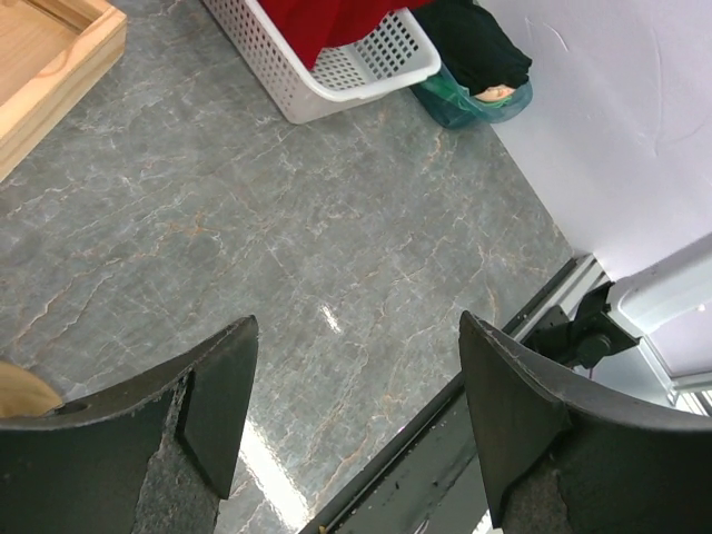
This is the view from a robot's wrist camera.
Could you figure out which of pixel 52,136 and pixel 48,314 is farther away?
Pixel 52,136.

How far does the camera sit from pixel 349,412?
18.1 inches.

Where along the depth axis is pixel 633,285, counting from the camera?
20.3 inches.

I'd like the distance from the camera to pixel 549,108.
31.7 inches.

